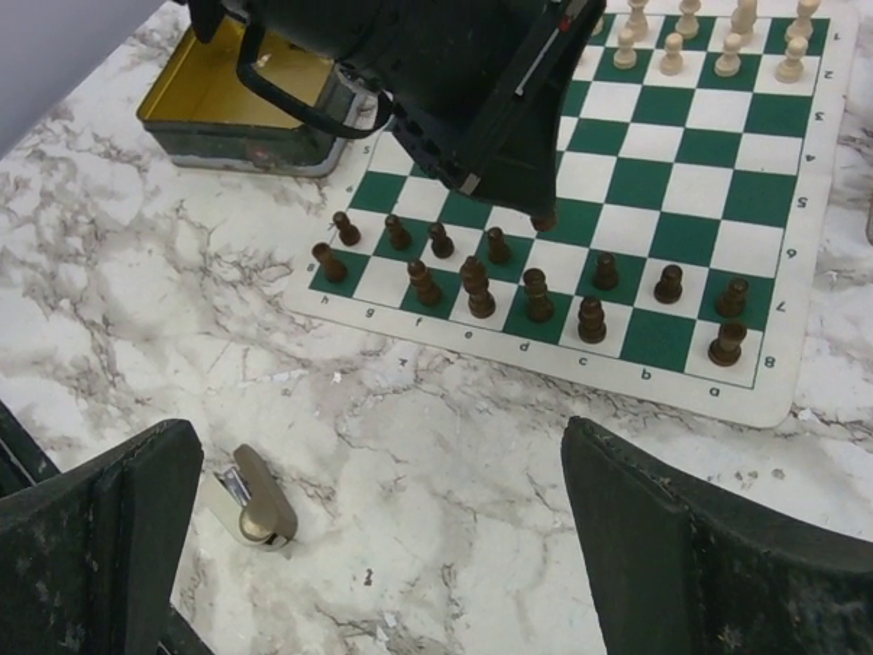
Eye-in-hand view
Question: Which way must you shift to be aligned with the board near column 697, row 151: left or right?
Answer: right

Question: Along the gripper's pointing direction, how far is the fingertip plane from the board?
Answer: 296 millimeters

